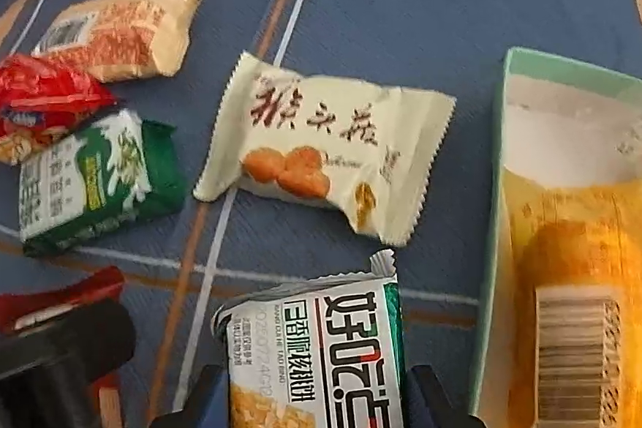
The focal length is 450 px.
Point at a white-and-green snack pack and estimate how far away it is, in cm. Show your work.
Pixel: (316, 372)
Endpoints: (231, 391), (404, 372)
Apparent size = √((404 - 231)² + (391 - 372)²) = 174 px
Physical size ≈ 4.5 cm
Distance = focal length × physical size / apparent size = 450 × 4.5 / 174 = 11.6 cm
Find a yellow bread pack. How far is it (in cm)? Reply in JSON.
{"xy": [590, 284], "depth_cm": 9.7}
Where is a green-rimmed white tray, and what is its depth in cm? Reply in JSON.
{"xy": [495, 196], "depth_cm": 12.9}
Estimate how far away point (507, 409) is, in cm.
10.4
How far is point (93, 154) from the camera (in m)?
0.156
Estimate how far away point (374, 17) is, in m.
0.193
